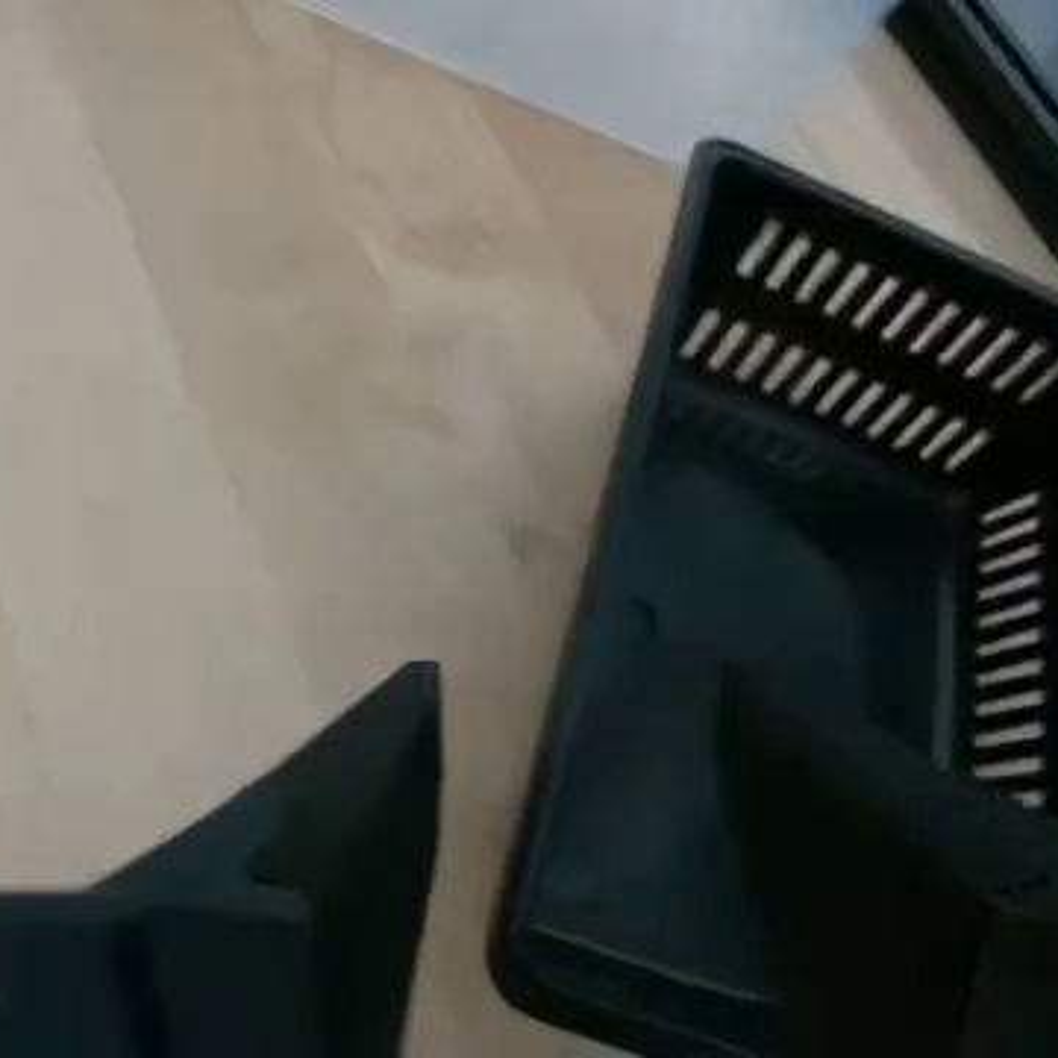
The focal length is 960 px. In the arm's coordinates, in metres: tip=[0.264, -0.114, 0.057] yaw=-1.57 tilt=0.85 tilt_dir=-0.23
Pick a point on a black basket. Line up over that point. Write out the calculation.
Black basket: at (909, 524)
Going straight down, the gripper lands at: (454, 798)
Gap right in the picture: about 0.105 m
Gap up in the picture: about 0.067 m
Picture right, in the arm's axes = (cos(yaw), sin(yaw)) = (cos(-1.57), sin(-1.57)) = (0.001, -1.000)
Picture up, in the arm's axes = (-sin(yaw), cos(yaw)) = (1.000, 0.001)
Move = gap right * picture right + gap up * picture up = 0.105 * (0.001, -1.000) + 0.067 * (1.000, 0.001) = (0.067, -0.105) m
Target = tip + move = (0.264, -0.114) + (0.067, -0.105) = (0.331, -0.219) m
Distance to move = sqrt(0.067^2 + (-0.105)^2) = 0.125 m
Lined up before moving (within 0.02 m)? 0.125 >= 0.02, so no
